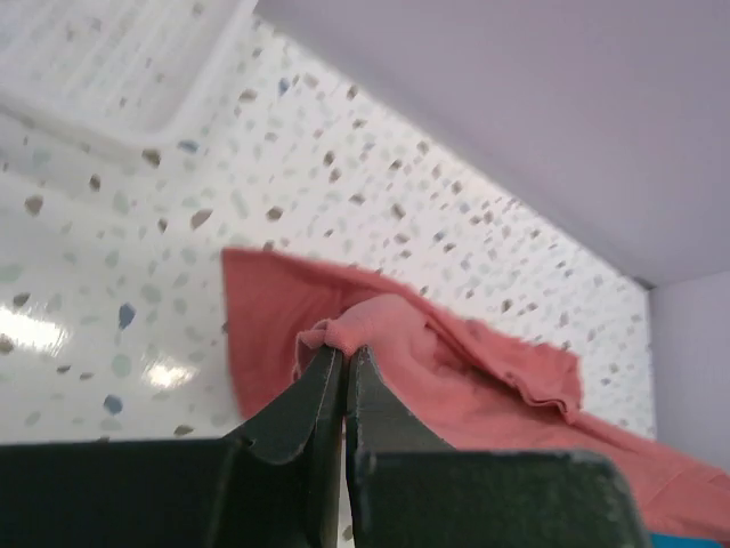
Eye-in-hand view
- Of the spot at [495, 469] and the spot at [633, 368], which has the smaller depth? Answer in JSON.
- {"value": "spot at [495, 469]"}
- How much distance separates the camera from the spot at [655, 422]? (in cm) Answer in JSON.
- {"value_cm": 79.3}
- How far is the spot at [38, 70] from where the picture was taken? (in cm) Answer in JSON.
- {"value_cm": 39.1}
- At what distance from the camera does the spot at [165, 317] appear? (in cm) Answer in JSON.
- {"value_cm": 39.7}
